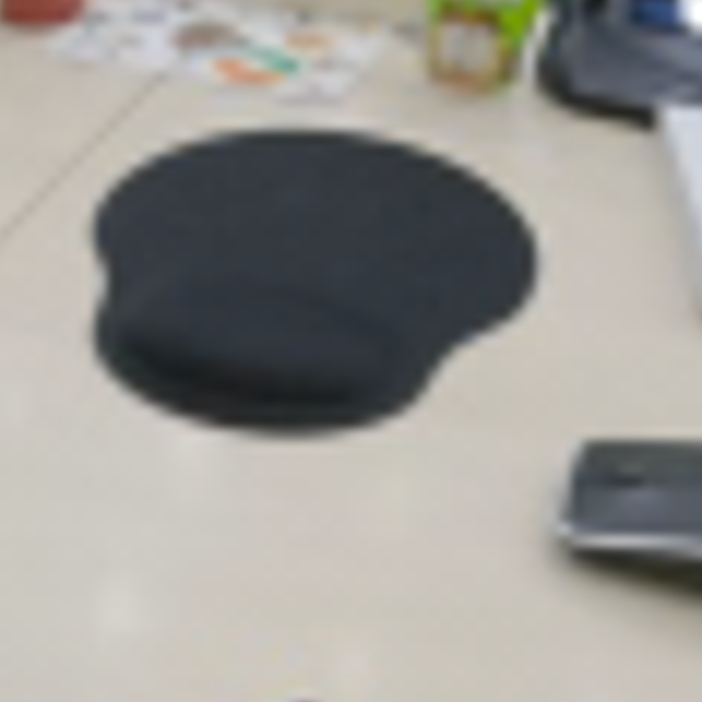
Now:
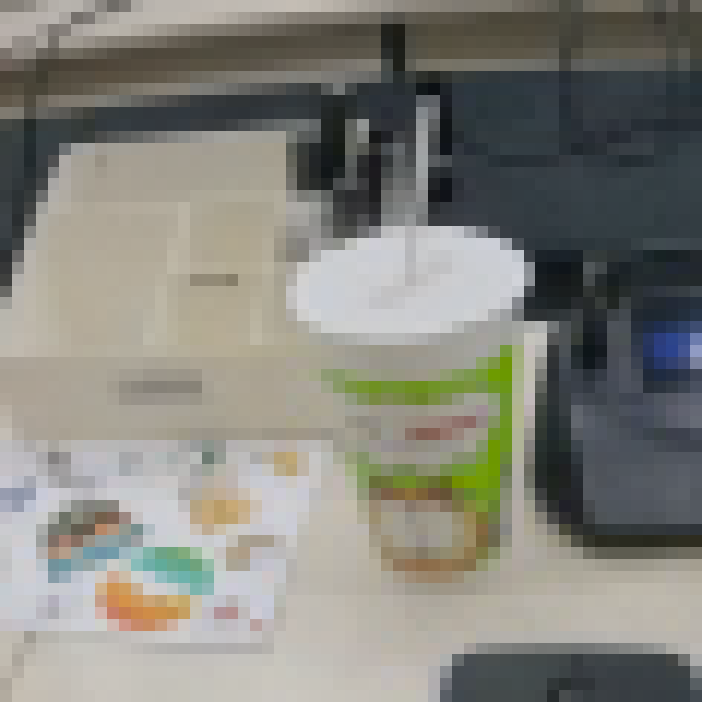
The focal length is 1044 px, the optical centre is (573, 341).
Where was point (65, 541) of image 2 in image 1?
[190, 39]
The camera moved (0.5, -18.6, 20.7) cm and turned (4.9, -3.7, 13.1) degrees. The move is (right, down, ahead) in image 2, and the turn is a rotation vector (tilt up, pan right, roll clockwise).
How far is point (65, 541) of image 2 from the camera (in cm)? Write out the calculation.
In image 1: (190, 39)
Lens distortion: too large to triangulate
Depth ≈ 46.6 cm
